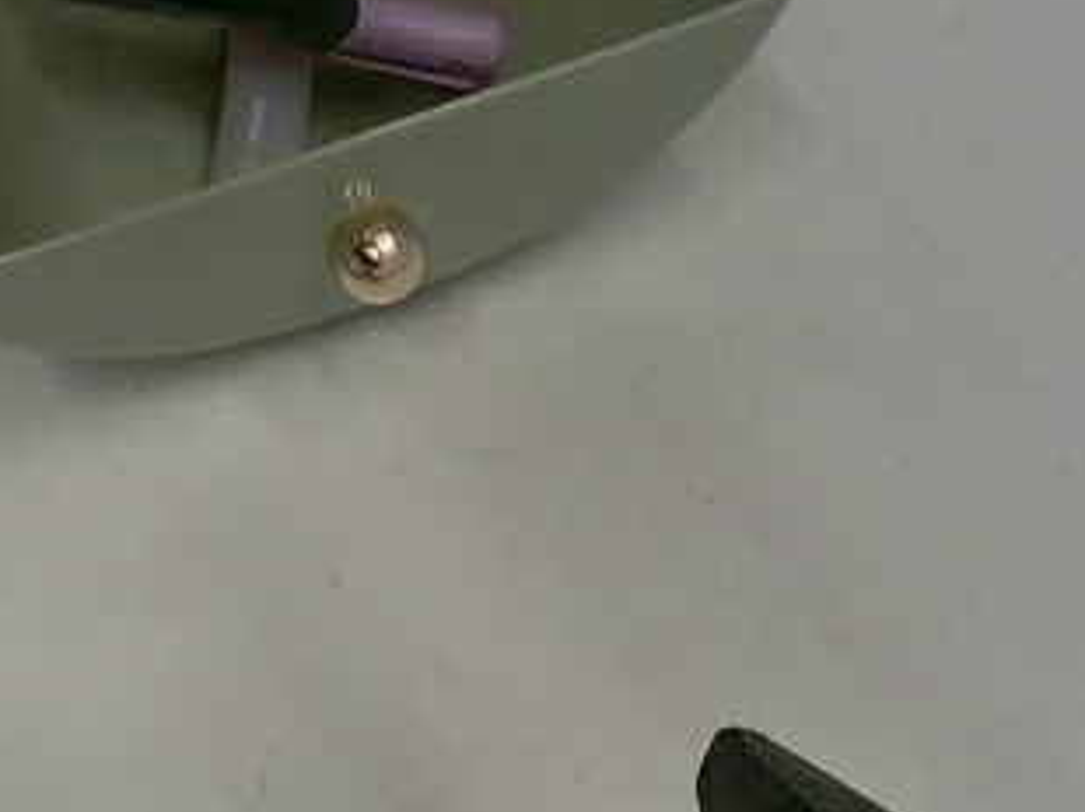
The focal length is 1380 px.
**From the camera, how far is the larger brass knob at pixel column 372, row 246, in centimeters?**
32.2 centimeters

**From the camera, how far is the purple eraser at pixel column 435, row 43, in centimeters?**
35.7 centimeters

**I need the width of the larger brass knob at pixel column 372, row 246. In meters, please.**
0.022 meters

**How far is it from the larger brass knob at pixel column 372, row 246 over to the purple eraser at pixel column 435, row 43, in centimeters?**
7.4 centimeters

